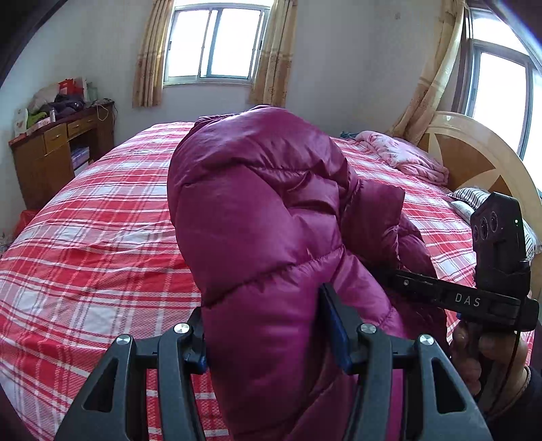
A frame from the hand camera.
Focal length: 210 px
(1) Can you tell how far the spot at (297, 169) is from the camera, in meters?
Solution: 0.13 meters
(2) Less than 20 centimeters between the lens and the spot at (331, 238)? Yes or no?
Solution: Yes
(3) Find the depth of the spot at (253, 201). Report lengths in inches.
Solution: 4 inches
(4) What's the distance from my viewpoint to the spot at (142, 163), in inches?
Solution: 21 inches
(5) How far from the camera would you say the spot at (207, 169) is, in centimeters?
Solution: 11 centimeters
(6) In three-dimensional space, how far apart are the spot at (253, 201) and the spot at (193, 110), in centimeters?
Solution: 225 centimeters
